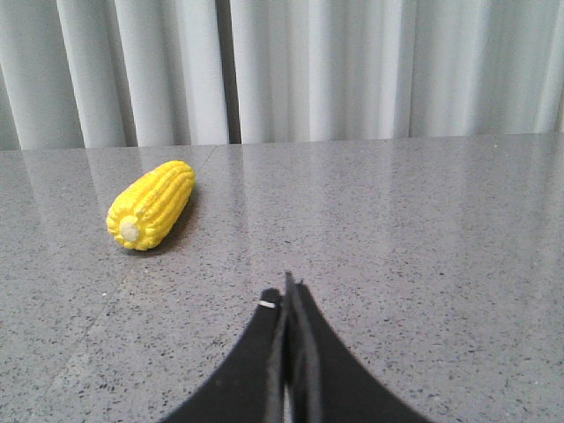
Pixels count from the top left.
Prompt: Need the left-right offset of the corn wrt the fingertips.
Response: Lining my fingers up with the corn takes a sideways move of 4.3 inches to the left.

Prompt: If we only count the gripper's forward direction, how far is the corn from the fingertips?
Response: Projected onto the approach axis, the distance from the fingertips to the corn comes to 9.4 inches.

